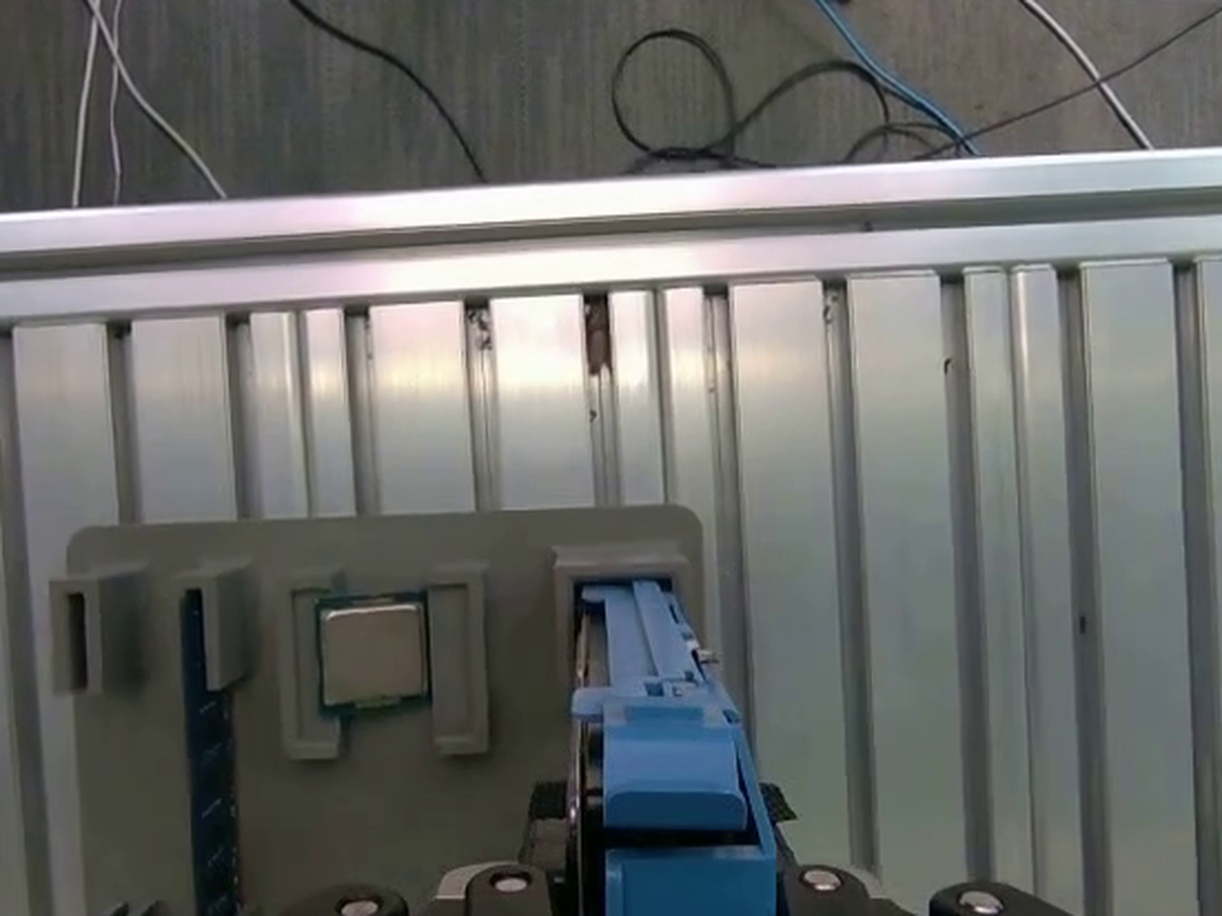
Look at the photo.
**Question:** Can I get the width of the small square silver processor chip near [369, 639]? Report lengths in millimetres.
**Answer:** Around 32mm, I'd say.

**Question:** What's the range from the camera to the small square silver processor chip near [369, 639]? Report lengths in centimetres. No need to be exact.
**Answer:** I'd estimate 28cm.

